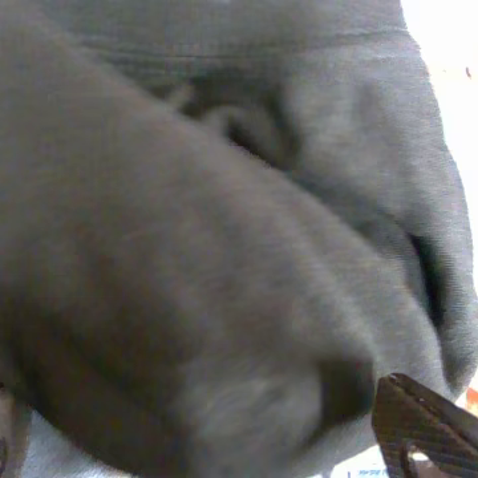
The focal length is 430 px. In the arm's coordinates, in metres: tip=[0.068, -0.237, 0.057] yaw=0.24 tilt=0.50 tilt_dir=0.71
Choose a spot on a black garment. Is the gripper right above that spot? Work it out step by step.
Black garment: pixel (187, 284)
Going straight down, the gripper lands at: (202, 395)
Offset right in the image ≈ -0.003 m
Offset up in the image ≈ 0.026 m
Image right, in the arm's axes = (cos(yaw), sin(yaw)) = (cos(0.24), sin(0.24)) = (0.971, 0.238)
Image up, in the arm's axes = (-sin(yaw), cos(yaw)) = (-0.238, 0.971)
Move = offset right × image right + offset up × image up = -0.003 × (0.971, 0.238) + 0.026 × (-0.238, 0.971) = (-0.009, 0.025) m
Target = tip + move = (0.068, -0.237) + (-0.009, 0.025) = (0.059, -0.212) m
Distance to move = √((-0.009)² + 0.025²) = 0.027 m
Lined up (within 0.02 m)? 0.027 ≥ 0.02, so no
